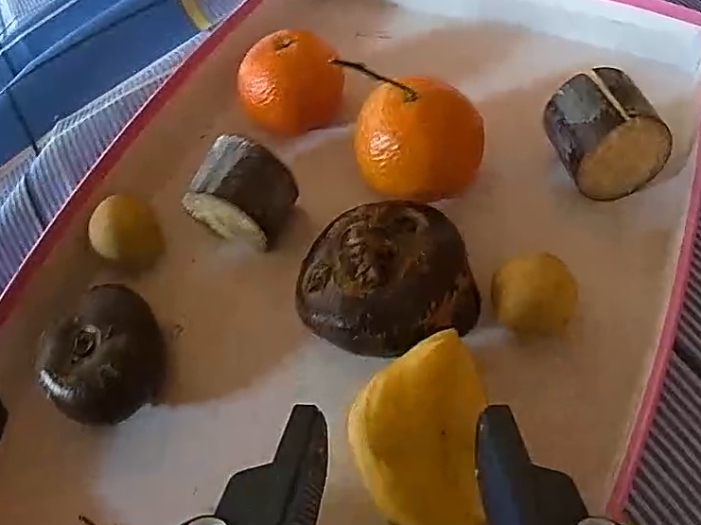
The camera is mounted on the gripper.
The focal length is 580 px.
the small yellowish round fruit @ [533, 294] width across (centimetres): 2.5
